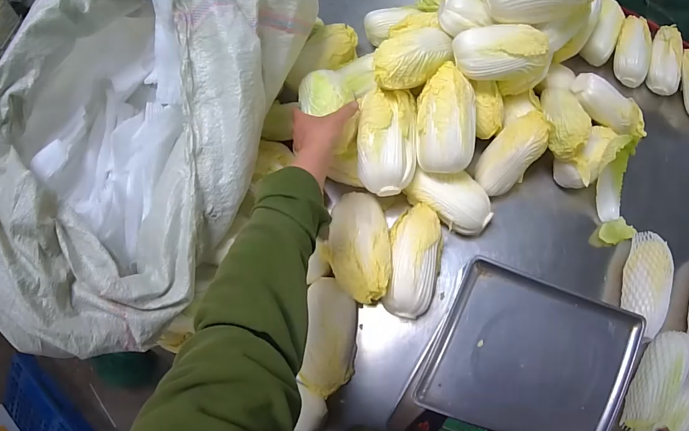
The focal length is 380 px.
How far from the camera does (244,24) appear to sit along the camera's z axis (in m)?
0.487

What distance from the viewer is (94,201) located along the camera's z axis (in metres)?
0.558

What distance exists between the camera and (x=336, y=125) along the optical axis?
0.541m

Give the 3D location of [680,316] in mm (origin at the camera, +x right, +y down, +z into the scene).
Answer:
(677, 243, 547)

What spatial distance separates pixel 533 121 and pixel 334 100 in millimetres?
335

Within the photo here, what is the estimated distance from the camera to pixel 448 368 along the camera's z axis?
514 millimetres

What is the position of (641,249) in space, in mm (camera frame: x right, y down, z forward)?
(544, 83, 555)

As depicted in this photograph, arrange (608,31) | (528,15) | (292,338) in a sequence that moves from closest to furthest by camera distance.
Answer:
(292,338)
(528,15)
(608,31)

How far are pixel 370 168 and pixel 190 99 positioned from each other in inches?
11.50

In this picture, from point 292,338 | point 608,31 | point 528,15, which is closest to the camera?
point 292,338

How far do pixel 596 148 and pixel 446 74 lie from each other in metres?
0.327

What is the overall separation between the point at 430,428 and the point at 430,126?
0.489 metres

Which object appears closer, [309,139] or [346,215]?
[309,139]

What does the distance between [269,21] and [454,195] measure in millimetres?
412

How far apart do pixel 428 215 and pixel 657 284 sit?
0.450 meters

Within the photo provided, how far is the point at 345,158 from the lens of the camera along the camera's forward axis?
2.127 feet

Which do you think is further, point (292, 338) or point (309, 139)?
point (309, 139)

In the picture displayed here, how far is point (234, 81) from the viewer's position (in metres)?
0.479

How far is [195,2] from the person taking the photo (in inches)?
18.80

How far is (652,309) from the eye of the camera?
501 mm

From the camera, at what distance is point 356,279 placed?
22.55 inches

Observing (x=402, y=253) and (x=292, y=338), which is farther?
(x=402, y=253)

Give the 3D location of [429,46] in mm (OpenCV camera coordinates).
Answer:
(135, -274, 571)
